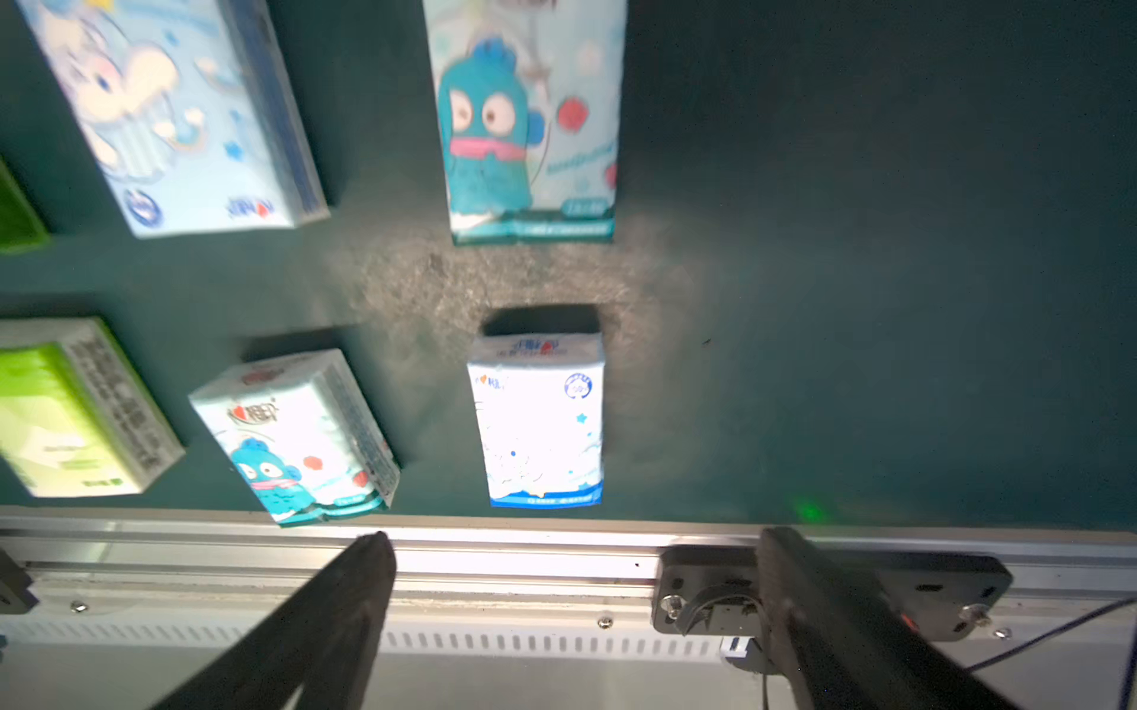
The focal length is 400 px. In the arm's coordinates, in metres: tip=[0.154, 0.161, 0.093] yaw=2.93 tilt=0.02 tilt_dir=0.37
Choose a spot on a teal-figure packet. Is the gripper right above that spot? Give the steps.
Teal-figure packet: at (527, 60)
Spot straight below the gripper: (573, 397)
Offset right in the picture ≈ -0.014 m
Offset up in the picture ≈ 0.101 m
Picture right, in the arm's axes = (cos(yaw), sin(yaw)) = (cos(2.93), sin(2.93)) = (-0.978, 0.210)
Picture up, in the arm's axes = (-sin(yaw), cos(yaw)) = (-0.210, -0.978)
Move = offset right × picture right + offset up × picture up = -0.014 × (-0.978, 0.210) + 0.101 × (-0.210, -0.978) = (-0.008, -0.102) m
Target = tip + move = (0.154, 0.161) + (-0.008, -0.102) = (0.146, 0.059) m
Length of the move = √((-0.008)² + (-0.102)²) = 0.102 m
Lined up (within 0.02 m)? 0.102 ≥ 0.02, so no
